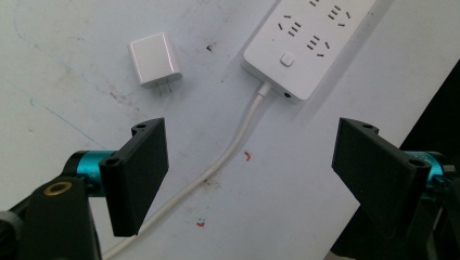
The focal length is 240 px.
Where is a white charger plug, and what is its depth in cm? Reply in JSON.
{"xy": [151, 50], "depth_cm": 25.2}
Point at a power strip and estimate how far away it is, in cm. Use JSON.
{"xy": [302, 37], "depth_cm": 25.3}
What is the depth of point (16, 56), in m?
0.272
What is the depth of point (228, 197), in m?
0.270
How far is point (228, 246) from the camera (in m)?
0.267
